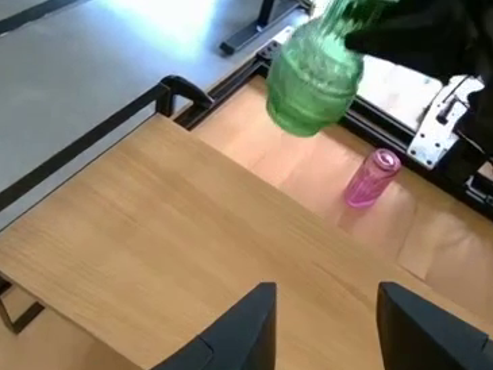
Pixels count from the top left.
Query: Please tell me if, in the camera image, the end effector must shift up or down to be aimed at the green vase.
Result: up
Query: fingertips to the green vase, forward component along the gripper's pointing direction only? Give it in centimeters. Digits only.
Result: 25.0
